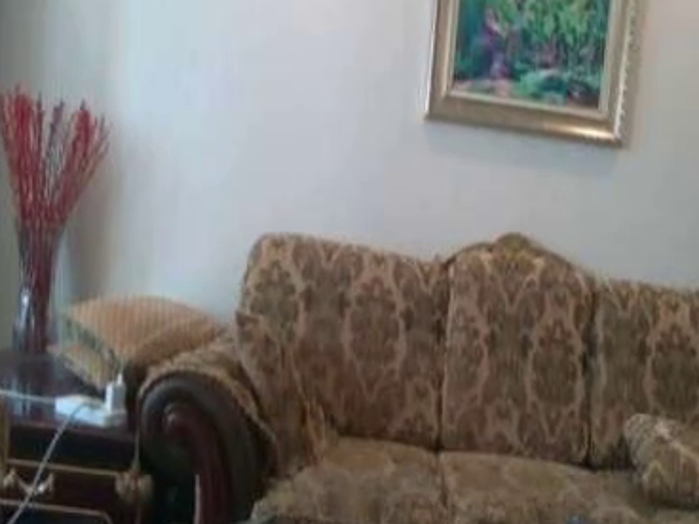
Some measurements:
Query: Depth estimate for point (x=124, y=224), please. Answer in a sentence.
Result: Looking through the camera, point (x=124, y=224) is about 103.1 inches away.
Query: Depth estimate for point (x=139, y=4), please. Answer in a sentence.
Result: Looking through the camera, point (x=139, y=4) is about 103.2 inches away.
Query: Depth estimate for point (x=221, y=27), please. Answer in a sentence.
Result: Looking through the camera, point (x=221, y=27) is about 102.5 inches away.
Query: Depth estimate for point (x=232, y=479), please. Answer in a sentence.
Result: Looking through the camera, point (x=232, y=479) is about 64.9 inches away.
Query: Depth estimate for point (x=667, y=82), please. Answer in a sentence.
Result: Looking through the camera, point (x=667, y=82) is about 98.8 inches away.
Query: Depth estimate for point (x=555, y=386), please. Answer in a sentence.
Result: Looking through the camera, point (x=555, y=386) is about 85.8 inches away.
